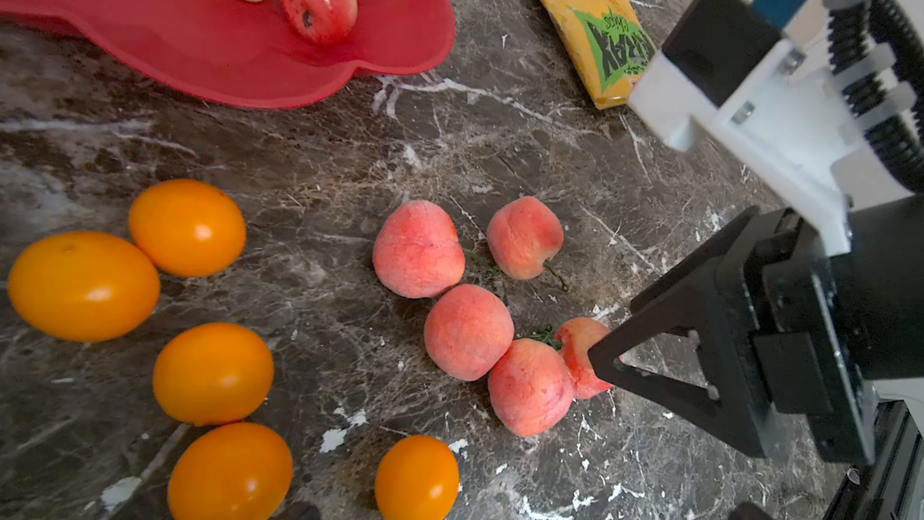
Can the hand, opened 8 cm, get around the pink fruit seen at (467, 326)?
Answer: yes
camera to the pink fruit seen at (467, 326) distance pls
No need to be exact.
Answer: 18 cm
